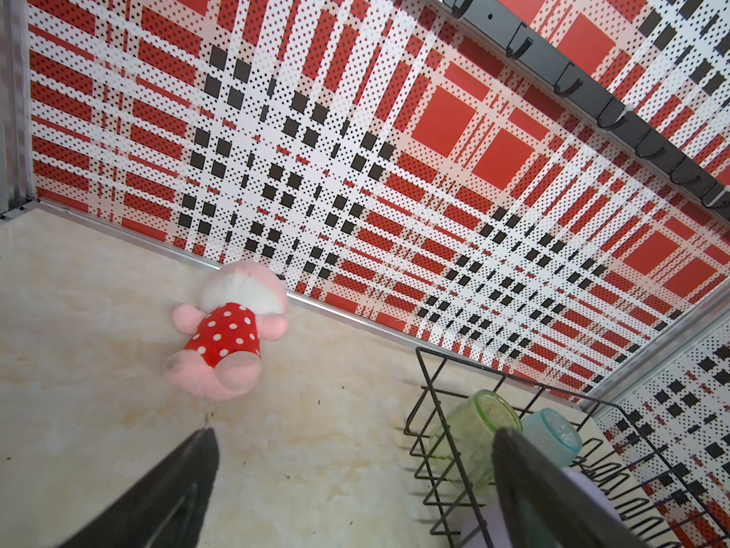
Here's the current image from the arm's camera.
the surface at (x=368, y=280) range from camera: 23.7 inches.
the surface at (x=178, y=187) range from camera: 18.6 inches.
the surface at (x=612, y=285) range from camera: 24.9 inches.
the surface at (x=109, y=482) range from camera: 9.7 inches.
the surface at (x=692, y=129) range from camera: 18.7 inches.
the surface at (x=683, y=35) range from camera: 16.2 inches.
